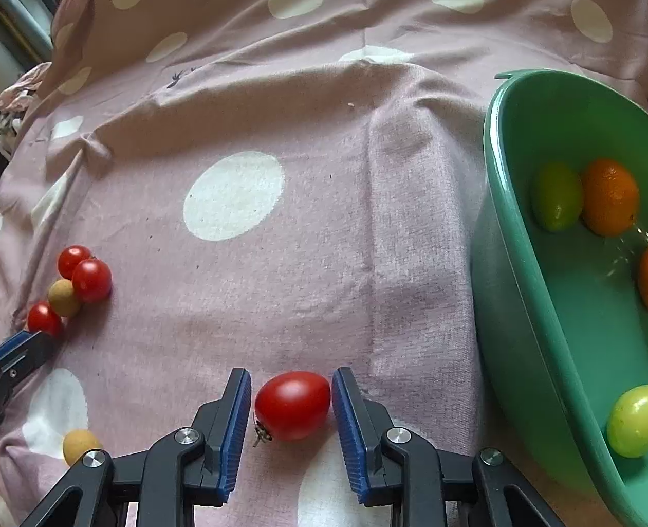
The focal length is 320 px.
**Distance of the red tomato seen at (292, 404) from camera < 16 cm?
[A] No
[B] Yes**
B

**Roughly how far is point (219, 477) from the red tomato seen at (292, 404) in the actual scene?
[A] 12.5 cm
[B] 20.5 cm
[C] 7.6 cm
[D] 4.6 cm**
D

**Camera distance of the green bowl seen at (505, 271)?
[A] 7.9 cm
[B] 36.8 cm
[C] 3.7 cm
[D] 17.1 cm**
A

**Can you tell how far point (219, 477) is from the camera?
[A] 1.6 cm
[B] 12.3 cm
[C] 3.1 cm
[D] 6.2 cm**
D

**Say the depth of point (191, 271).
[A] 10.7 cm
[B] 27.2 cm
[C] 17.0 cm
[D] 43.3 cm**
C

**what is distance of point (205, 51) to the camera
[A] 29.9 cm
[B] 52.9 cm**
A

